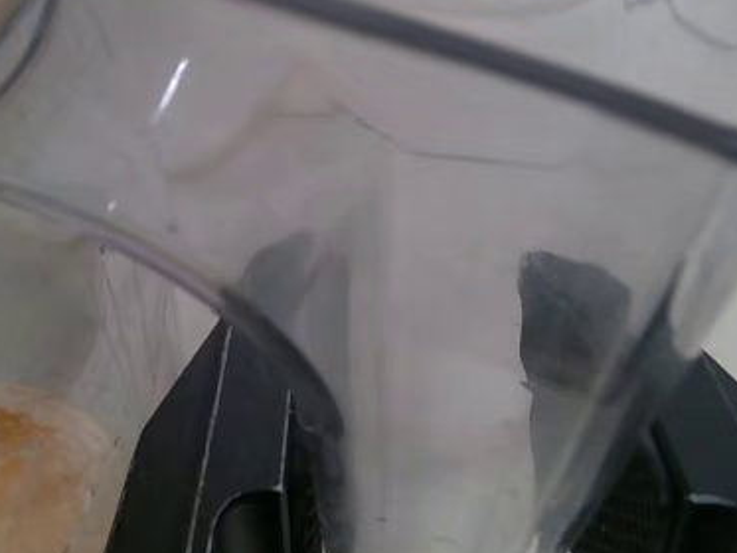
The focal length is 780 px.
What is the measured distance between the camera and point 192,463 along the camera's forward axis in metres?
0.063

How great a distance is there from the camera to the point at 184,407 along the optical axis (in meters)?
0.068

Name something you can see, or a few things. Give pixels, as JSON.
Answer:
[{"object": "blender jar", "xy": [463, 137]}]

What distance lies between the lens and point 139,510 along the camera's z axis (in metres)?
0.059

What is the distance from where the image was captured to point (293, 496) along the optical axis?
0.064 metres

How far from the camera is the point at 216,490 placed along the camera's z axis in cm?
6.1

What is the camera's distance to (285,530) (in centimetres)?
6.4
